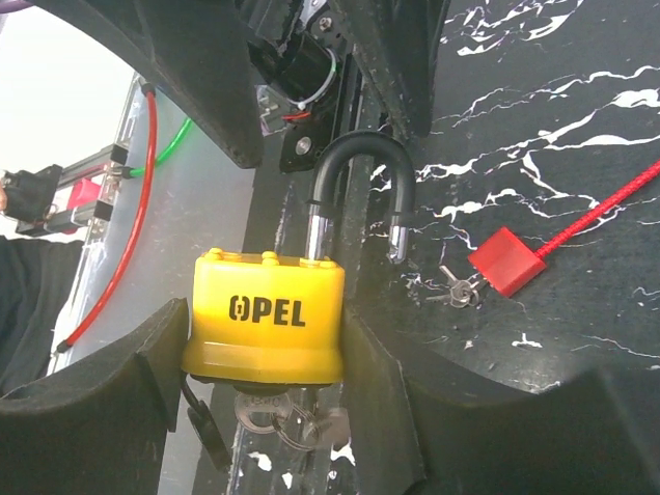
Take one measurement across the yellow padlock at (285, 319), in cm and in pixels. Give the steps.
True size ~ 4.2 cm
Opposite edges: (193, 312), (339, 324)
Size in the image = sqrt((339 - 193)**2 + (324 - 312)**2) = 146 px
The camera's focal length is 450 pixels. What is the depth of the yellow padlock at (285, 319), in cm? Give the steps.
Depth = focal length * true size / size in the image = 450 * 4.2 / 146 = 12.9 cm
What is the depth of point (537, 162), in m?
0.297
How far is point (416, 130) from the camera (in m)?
0.132
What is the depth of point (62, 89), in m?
1.313
